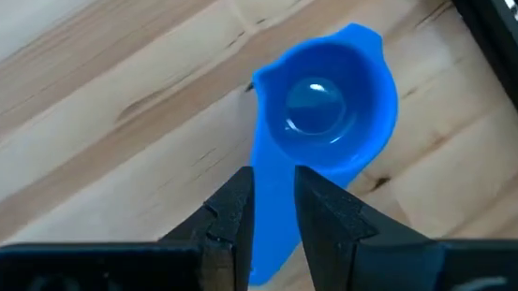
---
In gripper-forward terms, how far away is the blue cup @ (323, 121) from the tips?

4 cm.

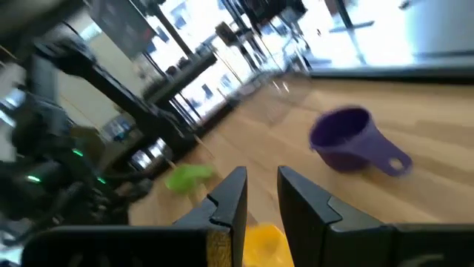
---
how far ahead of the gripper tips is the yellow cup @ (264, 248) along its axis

14 cm.

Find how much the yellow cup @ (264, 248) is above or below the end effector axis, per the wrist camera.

Down by 19 cm.

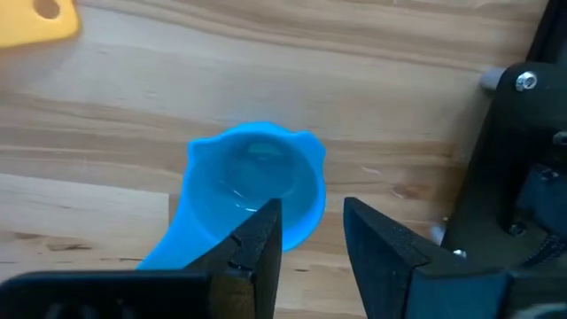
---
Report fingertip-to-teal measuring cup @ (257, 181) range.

8 cm.

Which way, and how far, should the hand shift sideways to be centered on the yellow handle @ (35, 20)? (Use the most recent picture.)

Left by 14 cm.

